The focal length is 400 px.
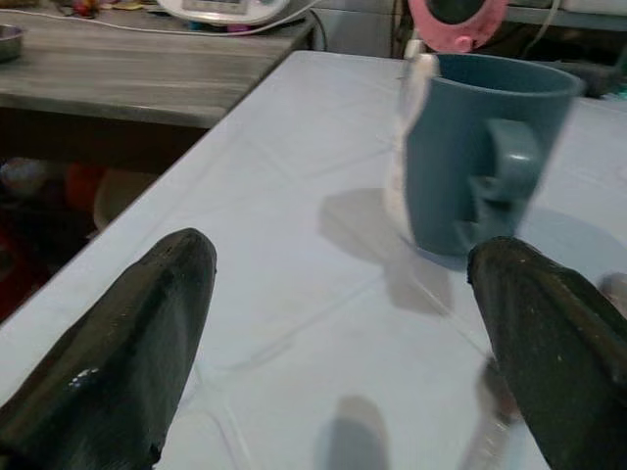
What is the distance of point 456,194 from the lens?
7.23 inches

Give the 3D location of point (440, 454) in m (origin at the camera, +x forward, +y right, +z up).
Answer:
(0.140, 0.046, -0.079)

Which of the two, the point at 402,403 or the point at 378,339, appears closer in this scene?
the point at 402,403

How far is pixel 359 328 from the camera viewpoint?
0.18 meters

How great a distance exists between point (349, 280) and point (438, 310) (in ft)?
0.15

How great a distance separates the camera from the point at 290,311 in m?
0.19

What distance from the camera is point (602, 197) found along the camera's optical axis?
0.980 ft

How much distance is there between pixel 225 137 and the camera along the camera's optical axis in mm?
362

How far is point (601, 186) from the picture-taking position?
0.31 meters

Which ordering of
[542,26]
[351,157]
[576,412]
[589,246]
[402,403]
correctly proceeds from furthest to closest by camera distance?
[542,26]
[351,157]
[589,246]
[402,403]
[576,412]

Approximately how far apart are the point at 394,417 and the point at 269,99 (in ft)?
1.29

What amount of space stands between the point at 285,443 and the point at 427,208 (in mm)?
123

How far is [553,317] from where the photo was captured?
70 millimetres

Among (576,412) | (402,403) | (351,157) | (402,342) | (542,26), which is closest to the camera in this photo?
(576,412)

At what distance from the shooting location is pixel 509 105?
16.1 cm

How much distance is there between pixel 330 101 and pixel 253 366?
14.50 inches

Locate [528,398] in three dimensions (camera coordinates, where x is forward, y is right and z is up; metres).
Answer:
(0.077, 0.042, -0.032)

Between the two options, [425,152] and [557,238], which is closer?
[425,152]

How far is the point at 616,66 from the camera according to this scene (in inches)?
20.42

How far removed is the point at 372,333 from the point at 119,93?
0.43 m

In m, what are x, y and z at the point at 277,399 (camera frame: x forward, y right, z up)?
(0.153, -0.013, -0.065)

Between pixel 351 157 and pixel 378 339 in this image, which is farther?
pixel 351 157

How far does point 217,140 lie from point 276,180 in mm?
93
